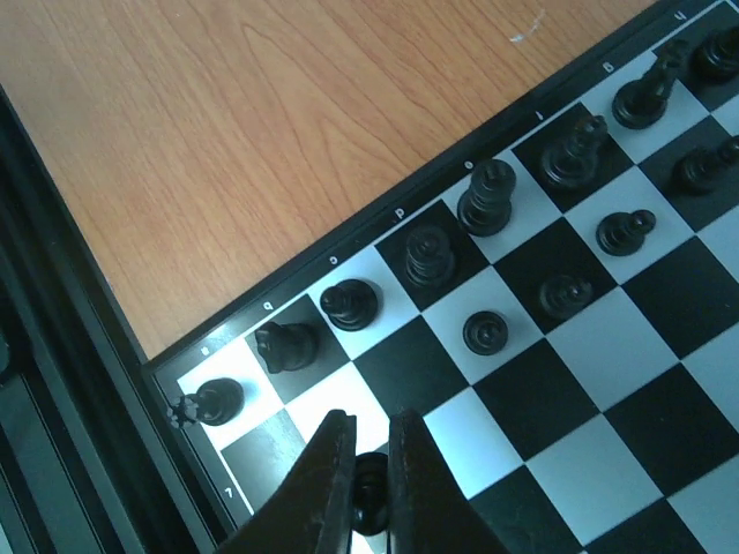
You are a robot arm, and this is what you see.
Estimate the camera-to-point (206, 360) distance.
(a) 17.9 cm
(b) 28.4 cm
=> a
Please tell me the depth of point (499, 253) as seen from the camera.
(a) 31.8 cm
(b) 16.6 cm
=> b
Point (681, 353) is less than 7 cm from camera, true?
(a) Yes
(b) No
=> b
